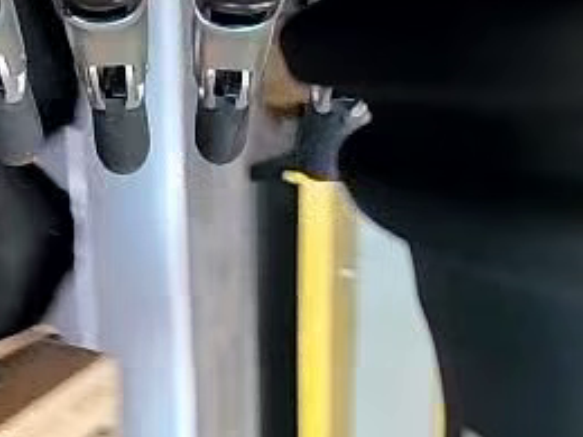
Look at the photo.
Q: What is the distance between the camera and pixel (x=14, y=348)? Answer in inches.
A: 18.2 in from the camera.
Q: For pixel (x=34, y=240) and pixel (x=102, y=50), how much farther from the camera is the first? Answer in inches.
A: 13.5 in, approximately.
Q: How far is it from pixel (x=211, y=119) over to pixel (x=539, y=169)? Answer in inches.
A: I'd say 4.6 in.
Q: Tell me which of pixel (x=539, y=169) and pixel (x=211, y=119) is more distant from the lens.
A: Looks like pixel (x=211, y=119).
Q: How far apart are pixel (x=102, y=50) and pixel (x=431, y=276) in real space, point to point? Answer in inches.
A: 3.8 in or so.
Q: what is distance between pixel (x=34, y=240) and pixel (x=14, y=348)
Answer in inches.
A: About 3.1 in, straight-line.
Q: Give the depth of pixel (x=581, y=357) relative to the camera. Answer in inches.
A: 2.3 in or so.
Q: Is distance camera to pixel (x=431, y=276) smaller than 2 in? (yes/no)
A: No
